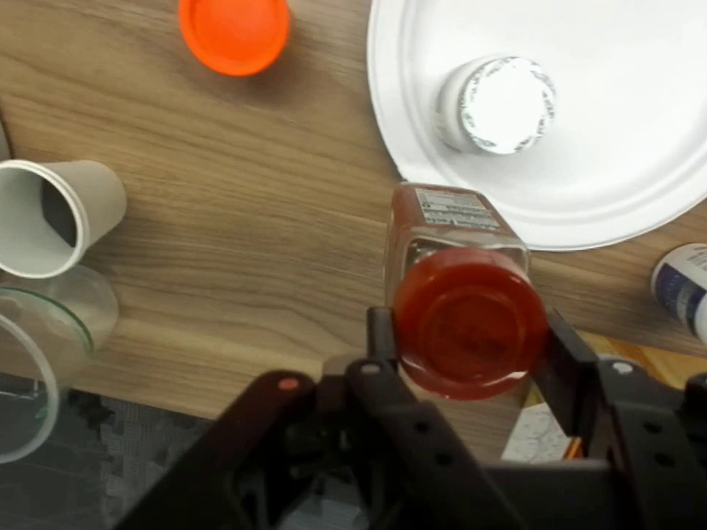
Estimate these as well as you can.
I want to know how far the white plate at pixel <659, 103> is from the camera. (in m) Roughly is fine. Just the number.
0.30

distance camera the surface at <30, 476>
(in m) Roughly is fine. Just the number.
1.51

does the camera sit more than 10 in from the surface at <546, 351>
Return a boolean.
False

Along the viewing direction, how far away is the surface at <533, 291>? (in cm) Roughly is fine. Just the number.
15

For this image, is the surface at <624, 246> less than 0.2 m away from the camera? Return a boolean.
False

